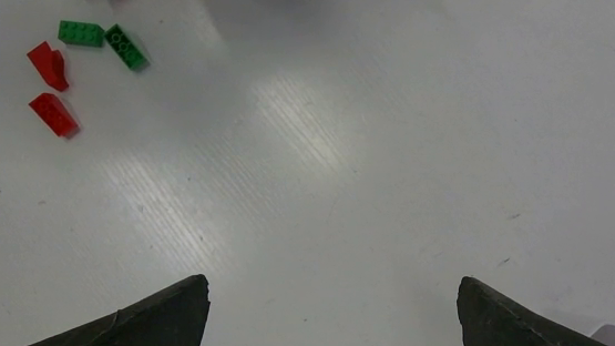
Operator: With y measured upward from the image's bottom edge, is the y of the red lego @ (48, 107) less than the y of the green brick @ (85, 34)?
Robot: yes
Operator: Which side of the red lego @ (48, 107) is its far side from the gripper, left or right, as the camera sees it?
Robot: left
Operator: If the arm reached for the image centre instead of the green brick @ (85, 34), which way would it be off from the green brick @ (85, 34), left or right?
Robot: right
